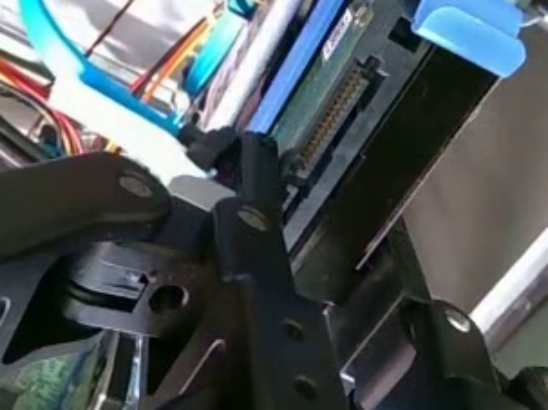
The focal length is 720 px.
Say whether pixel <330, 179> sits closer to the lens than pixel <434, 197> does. Yes
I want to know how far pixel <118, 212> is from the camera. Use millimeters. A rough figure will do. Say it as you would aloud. One hundred three millimetres
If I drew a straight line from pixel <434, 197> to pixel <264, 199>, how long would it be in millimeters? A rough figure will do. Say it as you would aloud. One hundred seventy-one millimetres
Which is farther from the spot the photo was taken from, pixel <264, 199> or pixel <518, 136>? Pixel <518, 136>
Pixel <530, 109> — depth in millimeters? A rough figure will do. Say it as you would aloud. Two hundred thirty-eight millimetres
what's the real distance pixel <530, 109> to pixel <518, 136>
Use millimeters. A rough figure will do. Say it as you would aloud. Ten millimetres
